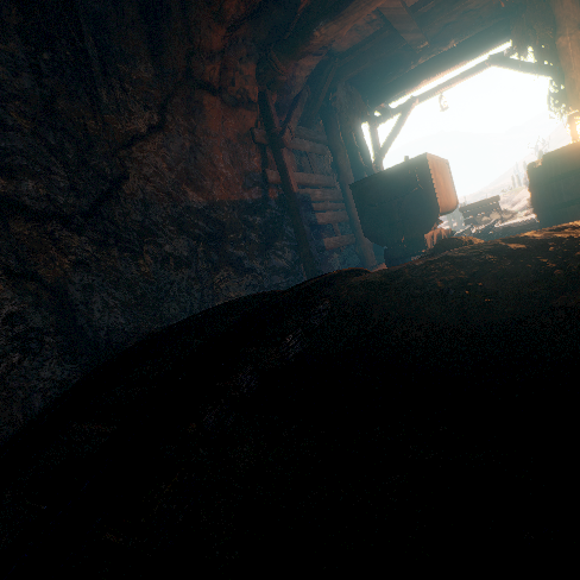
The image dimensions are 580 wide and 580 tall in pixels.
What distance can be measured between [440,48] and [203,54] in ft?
20.2

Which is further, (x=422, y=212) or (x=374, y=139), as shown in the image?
(x=374, y=139)

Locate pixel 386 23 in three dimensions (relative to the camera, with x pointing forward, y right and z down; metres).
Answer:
(7.43, 1.72, -4.83)

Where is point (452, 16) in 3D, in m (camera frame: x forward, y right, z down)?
(8.07, 3.10, -5.30)

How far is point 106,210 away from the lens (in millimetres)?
4283

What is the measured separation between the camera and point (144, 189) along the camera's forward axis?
4.92m

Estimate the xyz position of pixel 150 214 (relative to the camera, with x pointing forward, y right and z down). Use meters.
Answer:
(4.98, -1.87, -1.00)

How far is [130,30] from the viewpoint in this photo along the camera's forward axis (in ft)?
16.2

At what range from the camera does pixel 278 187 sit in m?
7.66

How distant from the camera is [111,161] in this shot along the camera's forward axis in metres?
4.51

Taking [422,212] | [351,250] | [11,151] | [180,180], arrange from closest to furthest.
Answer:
[11,151] < [422,212] < [180,180] < [351,250]

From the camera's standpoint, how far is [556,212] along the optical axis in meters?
5.28

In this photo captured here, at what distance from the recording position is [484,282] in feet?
5.04

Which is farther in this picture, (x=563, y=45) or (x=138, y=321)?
(x=563, y=45)

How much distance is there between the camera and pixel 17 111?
11.9 feet

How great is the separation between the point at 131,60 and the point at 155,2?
75cm

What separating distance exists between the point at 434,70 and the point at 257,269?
22.3 feet

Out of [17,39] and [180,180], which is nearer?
[17,39]

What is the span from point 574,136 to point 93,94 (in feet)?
19.0

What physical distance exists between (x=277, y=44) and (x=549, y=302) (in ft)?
20.1

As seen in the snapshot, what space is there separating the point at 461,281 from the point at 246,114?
5941 millimetres

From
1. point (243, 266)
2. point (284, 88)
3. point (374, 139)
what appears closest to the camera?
point (243, 266)

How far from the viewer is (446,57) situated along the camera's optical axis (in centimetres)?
945
